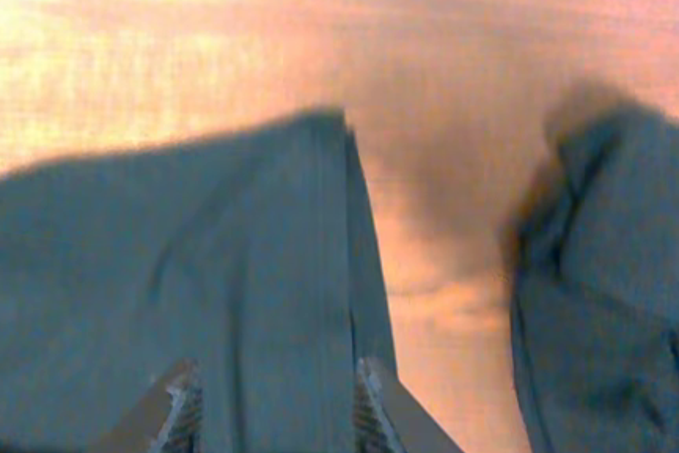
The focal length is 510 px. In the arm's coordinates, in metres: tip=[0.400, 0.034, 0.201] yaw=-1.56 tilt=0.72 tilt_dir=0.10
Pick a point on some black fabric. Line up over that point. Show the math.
Black fabric: at (654, 416)
Going straight down, the gripper lands at: (304, 372)
Offset right in the picture ≈ 0.176 m
Offset up in the picture ≈ -0.019 m
Picture right, in the arm's axes = (cos(yaw), sin(yaw)) = (cos(-1.56), sin(-1.56)) = (0.011, -1.000)
Picture up, in the arm's axes = (-sin(yaw), cos(yaw)) = (1.000, 0.011)
Move = offset right * picture right + offset up * picture up = 0.176 * (0.011, -1.000) + (-0.019) * (1.000, 0.011) = (-0.017, -0.176) m
Goal = tip + move = (0.400, 0.034) + (-0.017, -0.176) = (0.383, -0.142) m
Distance to move = sqrt((-0.017)^2 + (-0.176)^2) = 0.177 m
Lined up before the move (within 0.02 m)? 0.177 >= 0.02, so no
